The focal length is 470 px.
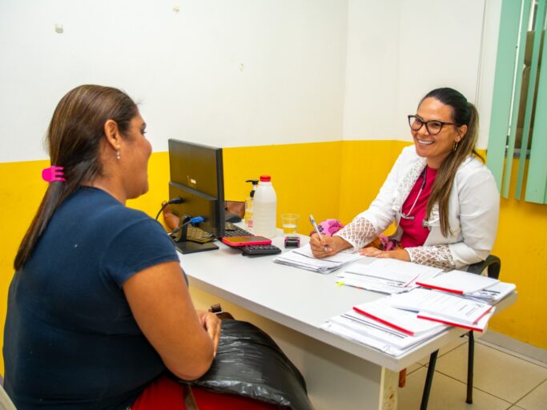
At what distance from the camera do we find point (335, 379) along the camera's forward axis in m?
1.34

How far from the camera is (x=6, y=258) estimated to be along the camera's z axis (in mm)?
1924

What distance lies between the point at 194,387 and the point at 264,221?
3.55 feet

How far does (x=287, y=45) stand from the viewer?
2815 millimetres

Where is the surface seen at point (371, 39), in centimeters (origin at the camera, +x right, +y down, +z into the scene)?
(66, -112, 315)

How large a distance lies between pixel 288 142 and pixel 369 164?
673mm

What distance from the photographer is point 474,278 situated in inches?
60.2

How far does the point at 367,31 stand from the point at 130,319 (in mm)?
2755

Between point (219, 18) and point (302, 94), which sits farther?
point (302, 94)

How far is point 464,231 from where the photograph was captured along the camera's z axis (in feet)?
6.20

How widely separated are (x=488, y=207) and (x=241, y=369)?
125 cm

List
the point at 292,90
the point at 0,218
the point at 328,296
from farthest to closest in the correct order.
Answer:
the point at 292,90 > the point at 0,218 > the point at 328,296

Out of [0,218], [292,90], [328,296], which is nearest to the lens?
[328,296]

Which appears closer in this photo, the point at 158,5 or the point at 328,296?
the point at 328,296

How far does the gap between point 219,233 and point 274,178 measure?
1.13 meters

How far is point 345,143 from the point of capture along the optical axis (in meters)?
3.33

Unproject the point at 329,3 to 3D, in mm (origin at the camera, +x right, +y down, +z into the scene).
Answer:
(361, -1298, 3004)

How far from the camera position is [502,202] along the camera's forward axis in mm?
2634

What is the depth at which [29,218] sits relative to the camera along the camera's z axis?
197 cm

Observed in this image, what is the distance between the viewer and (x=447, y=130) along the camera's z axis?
1889 millimetres

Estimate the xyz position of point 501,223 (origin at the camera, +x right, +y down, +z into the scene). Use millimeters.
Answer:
(1297, 103, 2659)

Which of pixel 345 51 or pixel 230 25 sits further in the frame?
pixel 345 51

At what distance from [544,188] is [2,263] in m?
2.58
